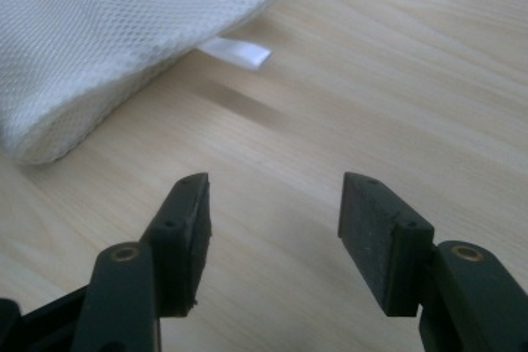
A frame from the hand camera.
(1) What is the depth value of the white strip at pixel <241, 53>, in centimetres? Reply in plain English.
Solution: From the viewpoint of this photo, the white strip at pixel <241, 53> is 16.3 cm away.
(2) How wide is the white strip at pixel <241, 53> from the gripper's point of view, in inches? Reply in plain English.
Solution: The white strip at pixel <241, 53> is roughly 0.5 in across.
